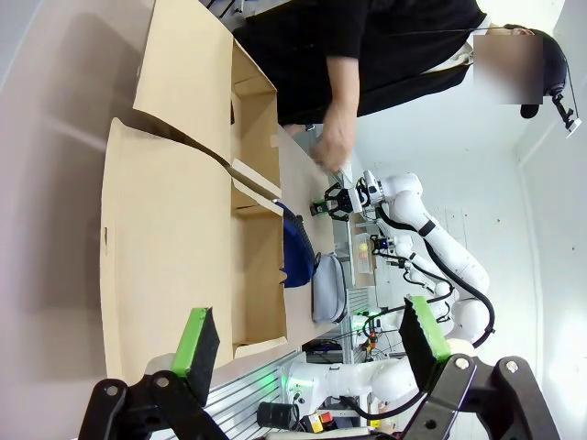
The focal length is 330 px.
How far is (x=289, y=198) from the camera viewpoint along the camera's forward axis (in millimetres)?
891

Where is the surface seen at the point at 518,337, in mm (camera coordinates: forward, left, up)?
(2647, -2242, -1124)

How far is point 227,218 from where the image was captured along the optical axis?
420 mm

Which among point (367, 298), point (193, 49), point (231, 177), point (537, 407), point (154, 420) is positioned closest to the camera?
point (537, 407)

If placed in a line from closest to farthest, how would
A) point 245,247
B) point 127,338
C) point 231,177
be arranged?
point 127,338, point 231,177, point 245,247

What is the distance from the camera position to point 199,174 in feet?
1.21

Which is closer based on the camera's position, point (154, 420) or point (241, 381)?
point (154, 420)

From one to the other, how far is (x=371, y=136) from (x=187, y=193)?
307.4 cm

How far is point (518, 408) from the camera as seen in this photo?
0.07 meters

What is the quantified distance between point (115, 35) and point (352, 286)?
78.95 inches

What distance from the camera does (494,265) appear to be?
9.641ft

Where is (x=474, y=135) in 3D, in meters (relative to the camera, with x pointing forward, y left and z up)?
(2.958, -1.842, 0.913)

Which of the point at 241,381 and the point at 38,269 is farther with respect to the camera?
the point at 241,381

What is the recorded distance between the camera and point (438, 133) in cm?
301.2

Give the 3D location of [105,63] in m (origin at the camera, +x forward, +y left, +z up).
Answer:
(0.335, 0.234, 0.201)

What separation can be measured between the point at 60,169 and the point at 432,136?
3.34m

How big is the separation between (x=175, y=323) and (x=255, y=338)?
0.31 meters

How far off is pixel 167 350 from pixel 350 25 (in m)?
0.66

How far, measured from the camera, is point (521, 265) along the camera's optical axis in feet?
9.21

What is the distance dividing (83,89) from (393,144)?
3.30m

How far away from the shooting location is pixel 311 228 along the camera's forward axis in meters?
1.03

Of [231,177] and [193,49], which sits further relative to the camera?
[231,177]

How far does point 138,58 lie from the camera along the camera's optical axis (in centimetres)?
39.2
